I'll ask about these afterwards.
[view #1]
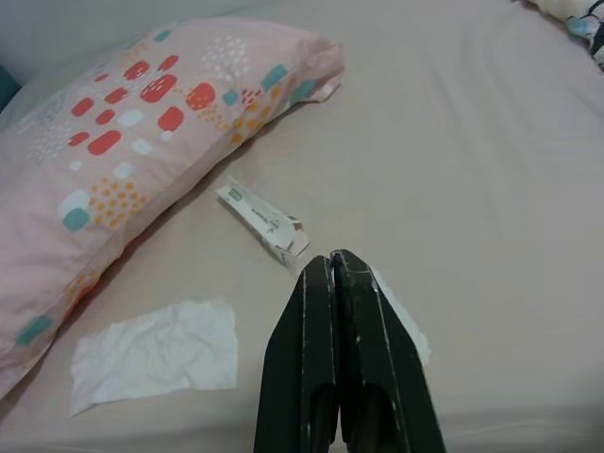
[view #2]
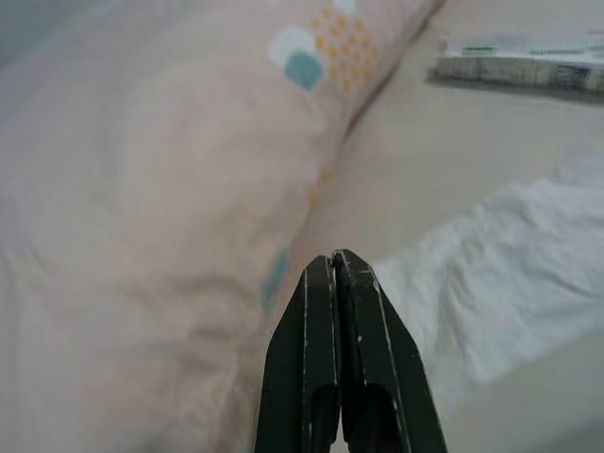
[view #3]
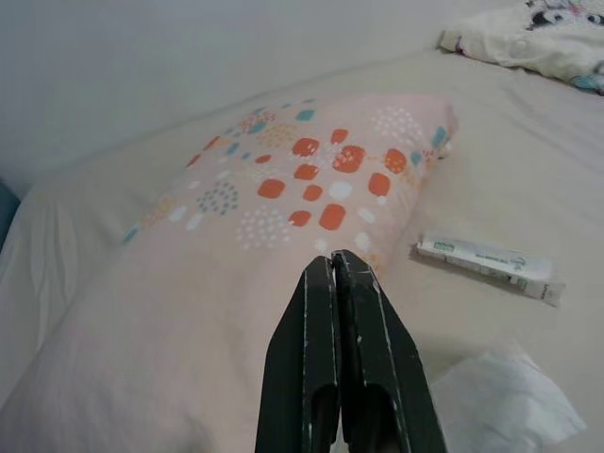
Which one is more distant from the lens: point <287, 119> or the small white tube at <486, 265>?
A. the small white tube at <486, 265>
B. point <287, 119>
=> B.
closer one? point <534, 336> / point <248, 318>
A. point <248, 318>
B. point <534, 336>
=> A.
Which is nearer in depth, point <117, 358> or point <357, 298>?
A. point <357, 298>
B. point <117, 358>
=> A.
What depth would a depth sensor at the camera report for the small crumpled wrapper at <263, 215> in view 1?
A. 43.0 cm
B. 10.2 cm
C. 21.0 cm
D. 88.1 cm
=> A.
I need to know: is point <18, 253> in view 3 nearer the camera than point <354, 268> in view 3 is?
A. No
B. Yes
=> A.
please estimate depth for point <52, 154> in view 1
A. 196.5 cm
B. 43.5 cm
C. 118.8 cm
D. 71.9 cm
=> B.
